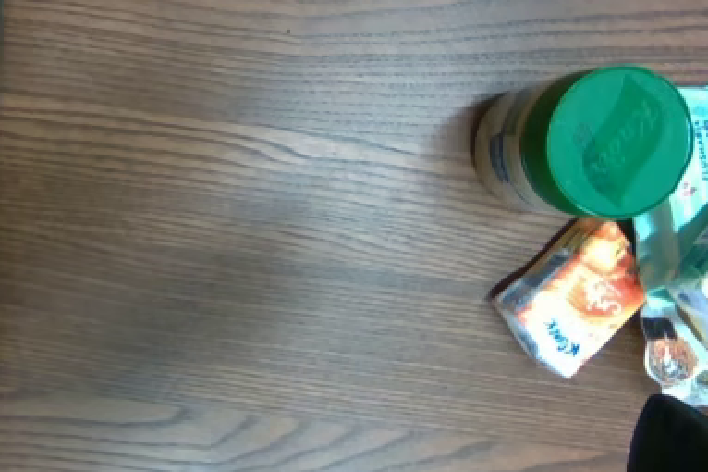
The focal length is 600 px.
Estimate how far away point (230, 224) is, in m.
0.334
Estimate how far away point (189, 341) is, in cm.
33.9
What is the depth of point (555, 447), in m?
0.353
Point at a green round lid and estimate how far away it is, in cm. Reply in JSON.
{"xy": [622, 126], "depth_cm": 25.1}
